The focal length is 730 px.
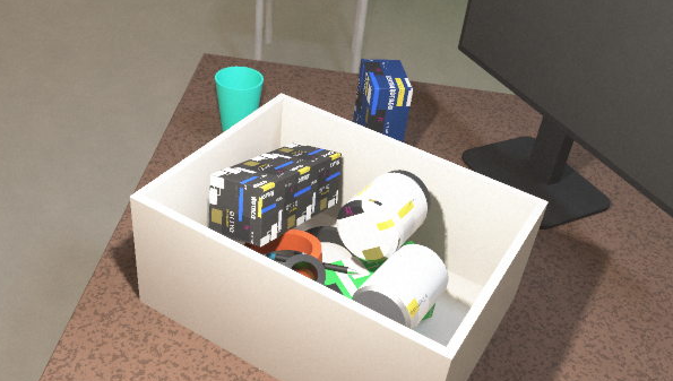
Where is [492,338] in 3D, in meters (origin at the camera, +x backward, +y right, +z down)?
(-0.934, 0.202, 0.192)

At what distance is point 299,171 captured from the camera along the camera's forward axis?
2.971 ft

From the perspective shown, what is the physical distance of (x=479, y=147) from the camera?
1271 millimetres

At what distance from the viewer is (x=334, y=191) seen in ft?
3.297

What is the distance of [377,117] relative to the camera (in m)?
1.125

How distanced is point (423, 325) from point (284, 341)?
214 mm

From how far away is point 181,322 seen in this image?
2.959ft

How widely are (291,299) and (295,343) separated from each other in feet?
0.210

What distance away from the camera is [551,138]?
116.9 cm

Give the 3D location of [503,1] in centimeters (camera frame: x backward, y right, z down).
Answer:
(-118.5, 27.4, -30.9)

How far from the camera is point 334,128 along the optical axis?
1.004 metres

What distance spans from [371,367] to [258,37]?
217.2cm

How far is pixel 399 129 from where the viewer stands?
114.6cm

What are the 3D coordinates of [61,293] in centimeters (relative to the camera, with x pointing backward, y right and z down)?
(-193.9, -72.6, 27.2)

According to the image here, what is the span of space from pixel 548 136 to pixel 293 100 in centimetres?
43.3

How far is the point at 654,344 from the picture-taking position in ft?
3.128
